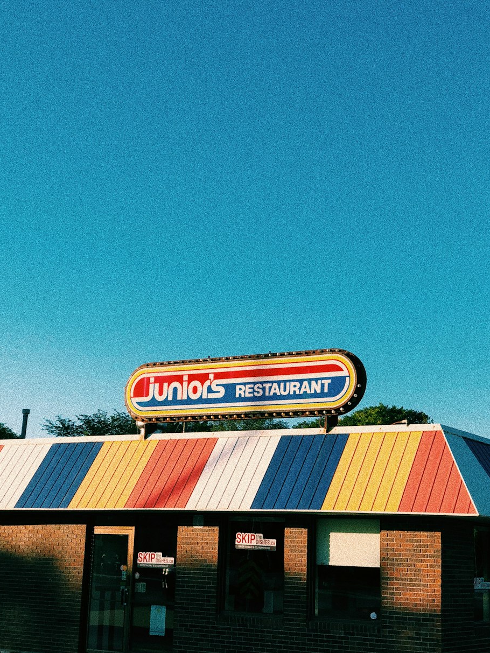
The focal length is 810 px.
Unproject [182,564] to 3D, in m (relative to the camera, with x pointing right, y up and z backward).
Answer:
(-1.23, -4.66, -15.85)

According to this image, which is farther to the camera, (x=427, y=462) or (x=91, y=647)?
(x=91, y=647)

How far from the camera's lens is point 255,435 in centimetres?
1644

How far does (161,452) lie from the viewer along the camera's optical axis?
1701 centimetres

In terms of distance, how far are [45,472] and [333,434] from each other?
659 cm

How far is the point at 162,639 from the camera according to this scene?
16053 millimetres

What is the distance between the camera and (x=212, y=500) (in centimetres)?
1523

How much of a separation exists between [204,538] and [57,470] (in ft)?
13.1

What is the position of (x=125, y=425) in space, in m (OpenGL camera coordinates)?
(-9.03, -7.52, -61.14)

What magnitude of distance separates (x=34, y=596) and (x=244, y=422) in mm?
44589

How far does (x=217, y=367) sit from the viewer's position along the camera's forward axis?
17323mm

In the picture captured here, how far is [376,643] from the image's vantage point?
13731 millimetres

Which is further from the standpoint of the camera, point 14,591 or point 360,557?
point 14,591

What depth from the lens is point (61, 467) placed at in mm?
17784

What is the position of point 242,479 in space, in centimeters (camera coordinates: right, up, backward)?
(-6, -293, -1543)

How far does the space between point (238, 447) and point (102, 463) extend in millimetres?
3166

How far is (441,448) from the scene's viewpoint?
14242 mm

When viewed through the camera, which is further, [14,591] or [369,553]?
[14,591]

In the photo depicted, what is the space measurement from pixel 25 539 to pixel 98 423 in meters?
43.2

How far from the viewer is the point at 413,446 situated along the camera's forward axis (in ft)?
47.8

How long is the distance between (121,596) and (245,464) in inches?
154
